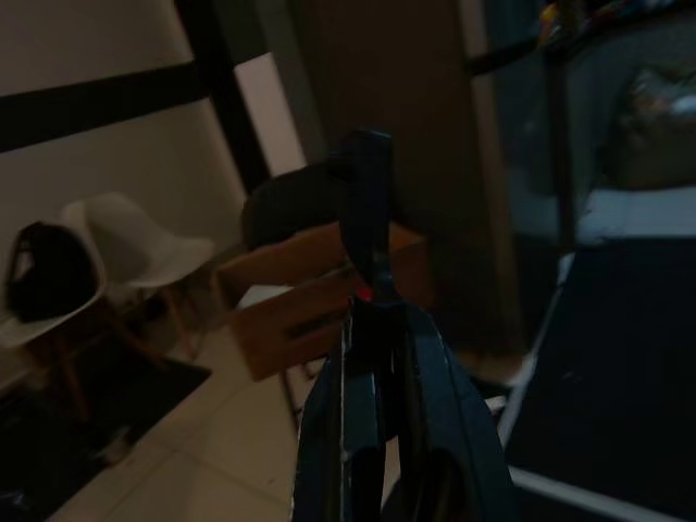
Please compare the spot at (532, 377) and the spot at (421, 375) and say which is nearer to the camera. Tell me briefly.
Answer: Going with the spot at (421, 375).
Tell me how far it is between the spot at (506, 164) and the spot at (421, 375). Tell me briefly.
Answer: About 108.3 cm apart.
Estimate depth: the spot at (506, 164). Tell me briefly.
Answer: Somewhere near 106.5 cm.
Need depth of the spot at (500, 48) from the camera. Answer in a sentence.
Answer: It's 101.2 cm away.
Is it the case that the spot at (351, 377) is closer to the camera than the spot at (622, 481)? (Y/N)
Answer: Y.
